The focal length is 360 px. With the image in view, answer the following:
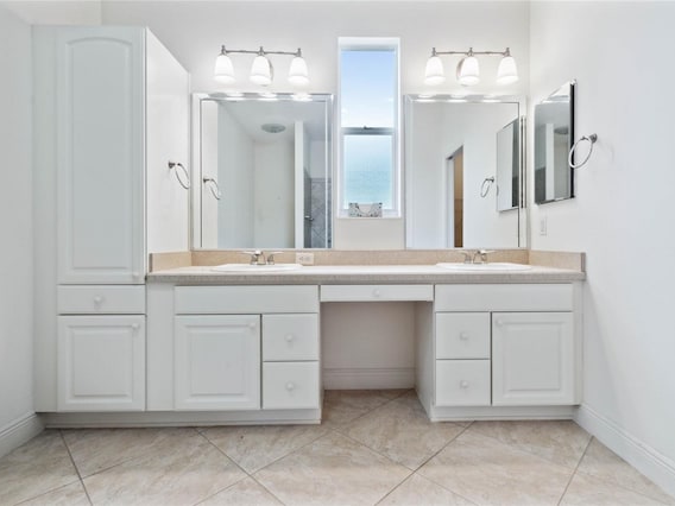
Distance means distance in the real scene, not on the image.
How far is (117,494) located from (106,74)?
5.66ft

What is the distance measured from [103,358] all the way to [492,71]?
2.65 metres

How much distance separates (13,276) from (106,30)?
3.82ft

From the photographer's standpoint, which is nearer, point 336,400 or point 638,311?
point 638,311

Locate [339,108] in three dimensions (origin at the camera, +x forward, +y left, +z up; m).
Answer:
(2.23, -0.01, 0.89)

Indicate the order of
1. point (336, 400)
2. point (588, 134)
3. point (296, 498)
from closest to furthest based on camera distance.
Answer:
point (296, 498), point (588, 134), point (336, 400)

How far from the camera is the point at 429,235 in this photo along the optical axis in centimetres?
223

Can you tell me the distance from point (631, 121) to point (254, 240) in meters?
1.93

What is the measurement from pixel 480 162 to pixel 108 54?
2.03m

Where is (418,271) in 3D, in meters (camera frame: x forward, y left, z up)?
(1.77, -0.40, -0.09)

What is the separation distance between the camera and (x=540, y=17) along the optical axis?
2.07m

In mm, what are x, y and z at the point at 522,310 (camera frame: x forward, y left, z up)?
(1683, -875, -273)

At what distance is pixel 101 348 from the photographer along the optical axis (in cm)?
170

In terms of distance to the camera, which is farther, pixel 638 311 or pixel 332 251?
pixel 332 251

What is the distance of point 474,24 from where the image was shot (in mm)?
2210

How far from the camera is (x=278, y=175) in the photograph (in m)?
2.24

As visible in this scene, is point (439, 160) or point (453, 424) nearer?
point (453, 424)

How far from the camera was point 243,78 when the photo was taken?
2.25 meters

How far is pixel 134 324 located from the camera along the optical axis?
170cm

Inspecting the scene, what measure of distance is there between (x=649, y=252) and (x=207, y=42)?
8.17 ft

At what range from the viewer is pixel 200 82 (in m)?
2.23

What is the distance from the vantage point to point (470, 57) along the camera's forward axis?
214 centimetres

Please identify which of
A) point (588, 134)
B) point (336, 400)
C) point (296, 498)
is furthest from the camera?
point (336, 400)
